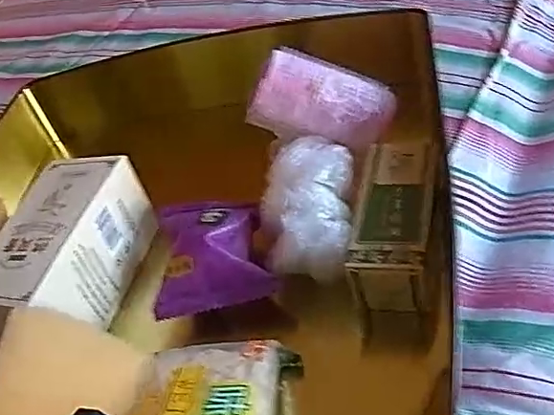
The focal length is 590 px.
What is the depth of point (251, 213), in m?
0.259
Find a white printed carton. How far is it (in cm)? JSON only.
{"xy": [65, 232], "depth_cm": 23.2}
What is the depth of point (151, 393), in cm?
19.4
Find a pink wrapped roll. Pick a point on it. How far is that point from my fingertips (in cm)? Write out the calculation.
Where the fingertips would meet: pixel (362, 405), depth ≈ 12.9 cm
Pink wrapped roll: pixel (323, 94), depth ≈ 26.1 cm
Forward = object depth - fingertip depth = 26.1 - 12.9 = 13.2 cm
Right of the fingertips ≈ -1.7 cm
Down from the fingertips ≈ -10.4 cm
Straight-line distance = sqrt(forward^2 + right^2 + down^2) = sqrt(13.2^2 + (-1.7)^2 + (-10.4)^2) = 16.9 cm
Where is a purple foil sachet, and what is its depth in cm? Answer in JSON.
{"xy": [213, 261], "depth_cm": 23.8}
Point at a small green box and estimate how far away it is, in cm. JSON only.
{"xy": [395, 223], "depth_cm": 23.3}
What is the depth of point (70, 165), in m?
0.270
